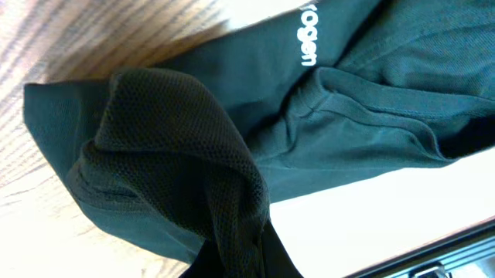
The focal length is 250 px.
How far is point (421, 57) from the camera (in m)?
0.15
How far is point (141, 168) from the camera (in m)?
0.08
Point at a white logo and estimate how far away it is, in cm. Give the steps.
Pixel: (306, 32)
Opposite edges: (297, 35), (316, 35)
Span in pixels = 316 - 297 = 19 px
Physical span ~ 1.2 cm
Distance from the camera = focal length * physical span / span in pixels = 250 * 1.2 / 19 = 15.8 cm
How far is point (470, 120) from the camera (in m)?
0.18
